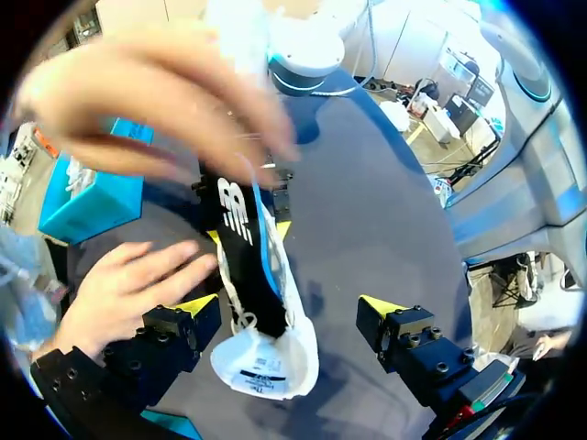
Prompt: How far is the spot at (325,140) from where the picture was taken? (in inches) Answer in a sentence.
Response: I'd say 15.2 inches.

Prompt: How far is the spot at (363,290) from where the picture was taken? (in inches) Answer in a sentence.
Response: I'd say 11.3 inches.

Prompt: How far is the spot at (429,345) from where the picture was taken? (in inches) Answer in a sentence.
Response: I'd say 1.9 inches.

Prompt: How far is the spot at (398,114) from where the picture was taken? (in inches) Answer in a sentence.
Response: I'd say 53.5 inches.

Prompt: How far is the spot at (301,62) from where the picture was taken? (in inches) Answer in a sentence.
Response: I'd say 7.5 inches.

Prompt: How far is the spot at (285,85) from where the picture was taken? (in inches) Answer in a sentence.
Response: I'd say 10.6 inches.

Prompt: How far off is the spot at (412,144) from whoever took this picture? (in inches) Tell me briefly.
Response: 58.3 inches.

